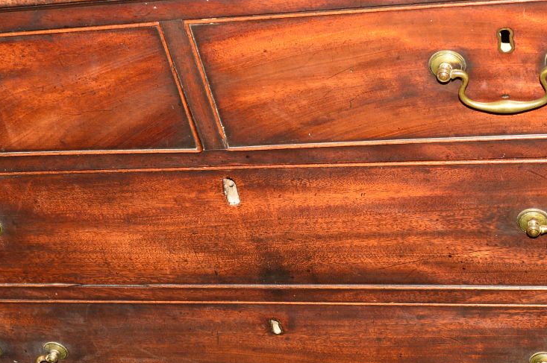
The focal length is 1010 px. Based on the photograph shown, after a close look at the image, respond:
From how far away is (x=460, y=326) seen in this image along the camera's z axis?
1314mm

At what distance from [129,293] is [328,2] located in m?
0.55

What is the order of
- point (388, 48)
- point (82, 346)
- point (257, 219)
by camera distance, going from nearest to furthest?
point (388, 48), point (257, 219), point (82, 346)

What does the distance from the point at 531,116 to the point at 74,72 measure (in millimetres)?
525

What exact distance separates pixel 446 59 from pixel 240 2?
227 millimetres

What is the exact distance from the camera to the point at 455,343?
1.34 meters

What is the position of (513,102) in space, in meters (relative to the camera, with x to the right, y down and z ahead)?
(0.26, -0.08, 1.07)

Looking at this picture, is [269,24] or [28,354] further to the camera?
[28,354]

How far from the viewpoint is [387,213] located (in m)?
1.22

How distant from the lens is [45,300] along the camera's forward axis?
1.46 metres

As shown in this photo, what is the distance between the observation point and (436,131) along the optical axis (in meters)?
1.13

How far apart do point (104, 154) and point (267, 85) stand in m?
0.24

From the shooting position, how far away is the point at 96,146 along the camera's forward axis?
4.10 feet

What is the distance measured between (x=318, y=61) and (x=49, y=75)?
325 millimetres

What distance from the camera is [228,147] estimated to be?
1.21 metres

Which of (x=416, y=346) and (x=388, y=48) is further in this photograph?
(x=416, y=346)

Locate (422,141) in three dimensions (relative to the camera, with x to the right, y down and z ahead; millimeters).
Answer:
(169, -46, 1144)

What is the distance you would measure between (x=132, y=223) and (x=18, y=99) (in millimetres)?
218

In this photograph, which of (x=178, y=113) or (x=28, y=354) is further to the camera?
(x=28, y=354)

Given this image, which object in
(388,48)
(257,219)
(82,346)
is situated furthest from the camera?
(82,346)

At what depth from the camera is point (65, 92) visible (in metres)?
1.21

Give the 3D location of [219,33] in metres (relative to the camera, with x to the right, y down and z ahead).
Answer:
(-0.06, -0.16, 1.11)

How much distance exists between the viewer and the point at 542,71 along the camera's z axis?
1040mm
